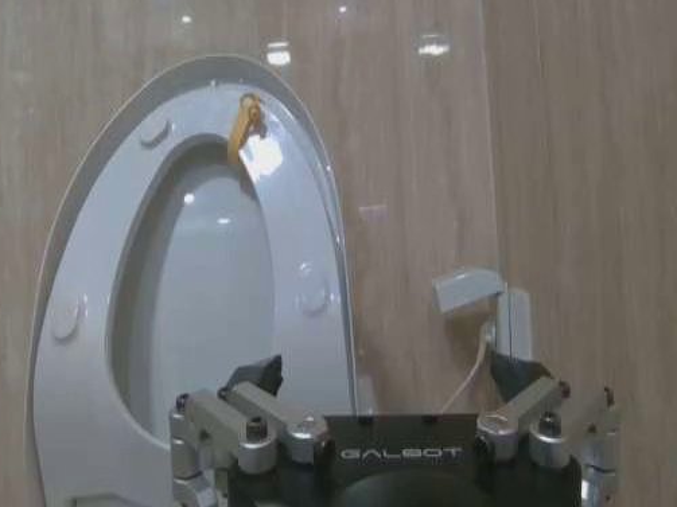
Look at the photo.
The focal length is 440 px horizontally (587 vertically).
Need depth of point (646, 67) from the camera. 0.439 m
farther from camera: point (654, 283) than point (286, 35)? no
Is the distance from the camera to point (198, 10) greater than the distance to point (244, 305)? yes
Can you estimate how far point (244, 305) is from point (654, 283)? 0.473 m
